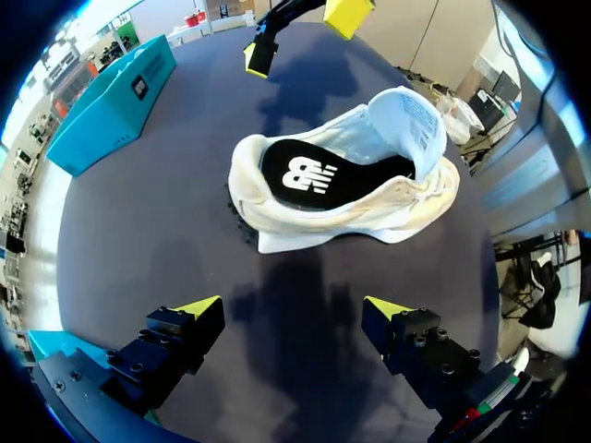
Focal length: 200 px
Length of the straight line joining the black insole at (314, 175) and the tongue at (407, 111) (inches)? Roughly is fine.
Just about 4 in.

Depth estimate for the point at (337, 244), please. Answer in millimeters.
Somewhere near 221 mm.

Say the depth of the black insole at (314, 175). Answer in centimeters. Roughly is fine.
Estimated at 17 cm.

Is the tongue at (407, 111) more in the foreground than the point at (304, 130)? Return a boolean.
true

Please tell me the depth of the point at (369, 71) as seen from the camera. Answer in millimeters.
Roughly 345 mm.

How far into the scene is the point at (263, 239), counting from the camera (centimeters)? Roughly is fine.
Around 19 cm.

